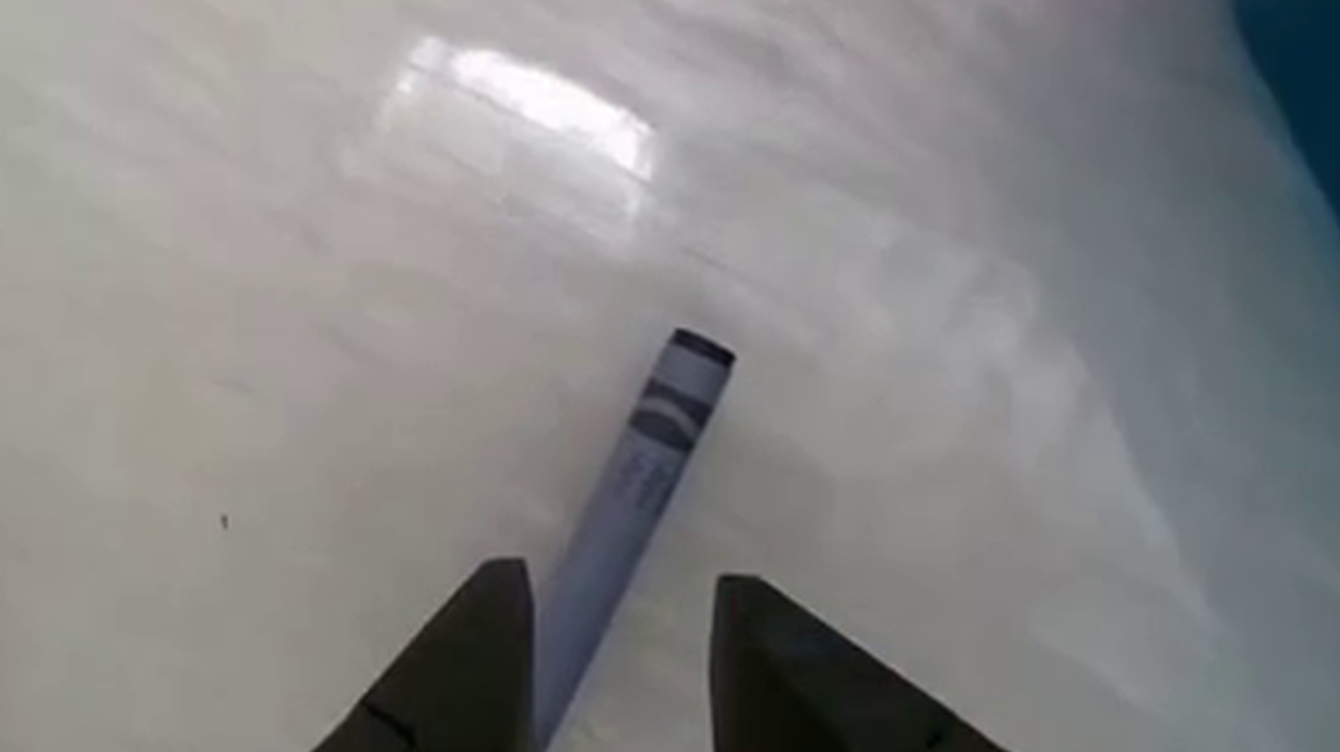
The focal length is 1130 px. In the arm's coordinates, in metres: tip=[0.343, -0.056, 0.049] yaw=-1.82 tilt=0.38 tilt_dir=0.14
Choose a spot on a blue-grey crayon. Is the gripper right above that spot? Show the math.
Blue-grey crayon: pixel (635, 498)
Where the gripper would land: (636, 578)
Error right in the picture ≈ 0.000 m
Error up in the picture ≈ 0.009 m
Picture right, in the arm's axes = (cos(yaw), sin(yaw)) = (cos(-1.82), sin(-1.82)) = (-0.247, -0.969)
Picture up, in the arm's axes = (-sin(yaw), cos(yaw)) = (0.969, -0.247)
Move = error right * picture right + error up * picture up = 0.000 * (-0.247, -0.969) + 0.009 * (0.969, -0.247) = (0.009, -0.002) m
Goal = tip + move = (0.343, -0.056) + (0.009, -0.002) = (0.352, -0.058) m
Distance to move = sqrt(0.009^2 + (-0.002)^2) = 0.009 m
Lined up (within 0.02 m)? 0.009 < 0.02, so yes
